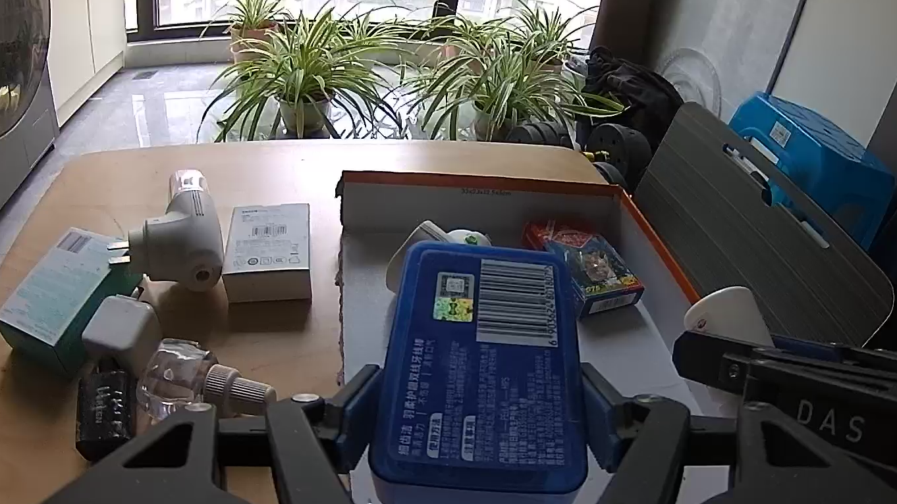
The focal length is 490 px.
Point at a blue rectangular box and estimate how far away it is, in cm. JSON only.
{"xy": [483, 372], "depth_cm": 13.1}
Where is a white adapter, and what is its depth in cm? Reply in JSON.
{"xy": [121, 331], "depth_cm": 21.7}
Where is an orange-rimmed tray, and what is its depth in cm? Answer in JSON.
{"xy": [651, 235], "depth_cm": 35.7}
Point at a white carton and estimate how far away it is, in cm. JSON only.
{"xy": [269, 251], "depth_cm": 29.3}
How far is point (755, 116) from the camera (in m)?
0.769
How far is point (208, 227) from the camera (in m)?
0.271
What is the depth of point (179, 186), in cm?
29.0
